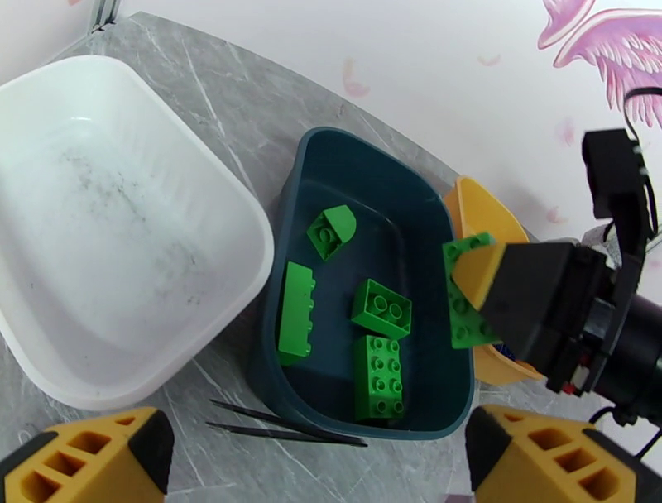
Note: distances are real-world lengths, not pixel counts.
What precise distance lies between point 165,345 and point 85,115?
0.211 m

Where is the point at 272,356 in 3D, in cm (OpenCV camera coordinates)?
(-2.4, 4.7, 16.3)

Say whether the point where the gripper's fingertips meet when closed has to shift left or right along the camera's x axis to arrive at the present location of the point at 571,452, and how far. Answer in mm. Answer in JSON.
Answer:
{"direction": "right", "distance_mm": 57}

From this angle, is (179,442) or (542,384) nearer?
(179,442)

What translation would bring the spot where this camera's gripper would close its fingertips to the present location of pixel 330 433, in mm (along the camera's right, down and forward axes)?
(3, 73, 130)

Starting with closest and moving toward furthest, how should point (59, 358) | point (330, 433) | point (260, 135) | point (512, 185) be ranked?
point (59, 358) → point (330, 433) → point (260, 135) → point (512, 185)

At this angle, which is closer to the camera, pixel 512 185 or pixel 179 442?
pixel 179 442

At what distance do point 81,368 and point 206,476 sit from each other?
0.098m

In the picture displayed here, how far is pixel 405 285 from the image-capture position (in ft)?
1.075

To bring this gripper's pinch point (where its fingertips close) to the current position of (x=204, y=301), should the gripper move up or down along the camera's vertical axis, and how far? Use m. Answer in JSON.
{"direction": "up", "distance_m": 0.020}

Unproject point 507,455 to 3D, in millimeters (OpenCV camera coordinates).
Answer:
(46, 48, 66)

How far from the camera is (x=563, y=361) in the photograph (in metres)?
0.122

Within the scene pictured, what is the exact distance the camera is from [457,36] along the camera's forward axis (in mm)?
367

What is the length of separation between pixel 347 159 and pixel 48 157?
0.268 metres

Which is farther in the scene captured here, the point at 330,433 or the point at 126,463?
the point at 330,433

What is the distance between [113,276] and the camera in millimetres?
197

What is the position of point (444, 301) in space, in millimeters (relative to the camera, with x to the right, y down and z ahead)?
(104, 36, 282)

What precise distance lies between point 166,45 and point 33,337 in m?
0.374

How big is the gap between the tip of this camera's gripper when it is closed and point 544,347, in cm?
10.7

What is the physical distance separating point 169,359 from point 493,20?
1.677 feet

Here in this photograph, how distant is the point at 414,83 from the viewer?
43.9cm

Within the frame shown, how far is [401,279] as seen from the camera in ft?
1.090

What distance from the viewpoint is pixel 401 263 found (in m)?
0.343

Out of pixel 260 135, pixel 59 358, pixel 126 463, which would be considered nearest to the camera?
pixel 126 463

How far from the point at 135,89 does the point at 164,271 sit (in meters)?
0.138

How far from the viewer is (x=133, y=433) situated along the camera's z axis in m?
0.070

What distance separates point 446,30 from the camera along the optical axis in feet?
1.191
